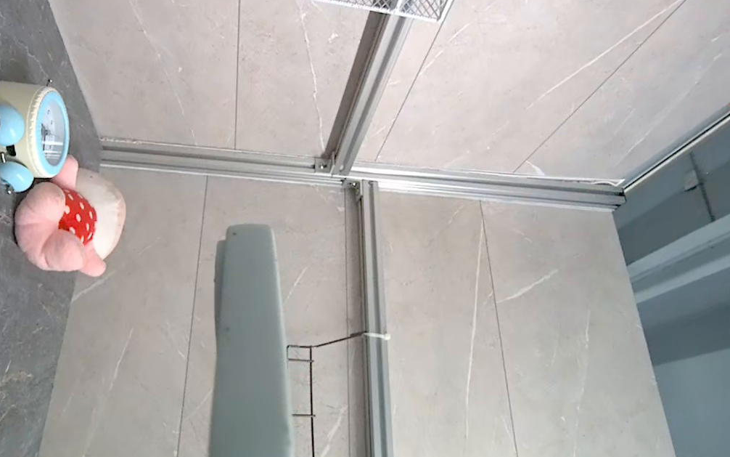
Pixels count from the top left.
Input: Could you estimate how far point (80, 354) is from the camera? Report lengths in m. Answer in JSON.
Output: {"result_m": 0.66}
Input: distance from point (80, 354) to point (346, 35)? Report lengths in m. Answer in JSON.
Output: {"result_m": 0.58}
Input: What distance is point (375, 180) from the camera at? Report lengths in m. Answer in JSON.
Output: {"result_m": 0.91}
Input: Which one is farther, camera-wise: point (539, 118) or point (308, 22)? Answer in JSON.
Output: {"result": "point (539, 118)"}
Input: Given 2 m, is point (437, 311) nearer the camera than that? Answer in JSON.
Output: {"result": true}
